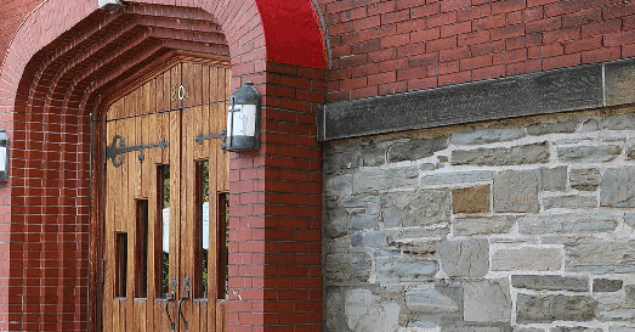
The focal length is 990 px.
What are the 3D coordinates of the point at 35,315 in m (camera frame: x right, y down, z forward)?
(-2.24, 1.20, 8.14)

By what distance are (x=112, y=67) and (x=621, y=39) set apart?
4.57m

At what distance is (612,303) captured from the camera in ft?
15.2

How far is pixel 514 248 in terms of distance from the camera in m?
5.11

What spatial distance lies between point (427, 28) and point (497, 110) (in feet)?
2.41

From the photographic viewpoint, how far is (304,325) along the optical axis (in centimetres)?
596

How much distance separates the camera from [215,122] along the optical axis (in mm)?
7313

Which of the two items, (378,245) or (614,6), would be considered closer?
(614,6)

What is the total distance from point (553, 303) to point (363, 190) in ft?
4.87

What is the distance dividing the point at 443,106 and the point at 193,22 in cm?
226

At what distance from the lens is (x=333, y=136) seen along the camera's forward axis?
19.8 ft

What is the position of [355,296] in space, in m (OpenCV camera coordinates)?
(0.23, 0.78, 5.93)

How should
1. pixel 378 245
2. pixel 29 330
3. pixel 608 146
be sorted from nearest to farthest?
1. pixel 608 146
2. pixel 378 245
3. pixel 29 330

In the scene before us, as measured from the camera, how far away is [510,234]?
5.13 metres

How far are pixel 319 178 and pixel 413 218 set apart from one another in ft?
2.51

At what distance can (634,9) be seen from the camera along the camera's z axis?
185 inches

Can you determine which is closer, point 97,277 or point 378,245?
point 378,245

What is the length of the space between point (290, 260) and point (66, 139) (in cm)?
331

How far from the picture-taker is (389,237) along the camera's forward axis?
19.0ft

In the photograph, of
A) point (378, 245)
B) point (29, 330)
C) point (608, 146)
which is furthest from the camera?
point (29, 330)

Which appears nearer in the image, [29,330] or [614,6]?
[614,6]

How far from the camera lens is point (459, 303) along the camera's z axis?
535 cm

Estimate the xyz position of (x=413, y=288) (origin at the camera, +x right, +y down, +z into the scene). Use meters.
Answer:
(0.55, 0.70, 5.61)
